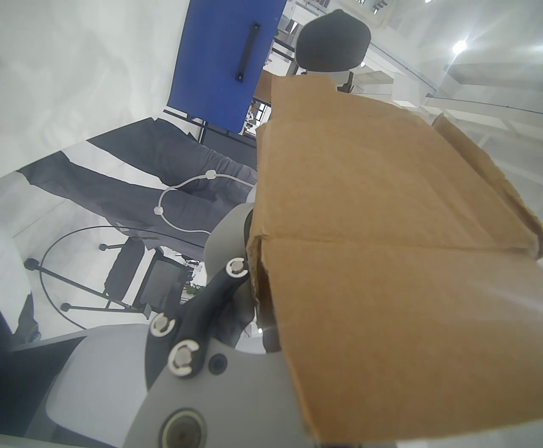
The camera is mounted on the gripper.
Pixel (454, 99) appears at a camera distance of 4511 mm.
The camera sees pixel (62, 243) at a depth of 1186 mm.
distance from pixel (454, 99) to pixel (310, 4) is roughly 4086 mm
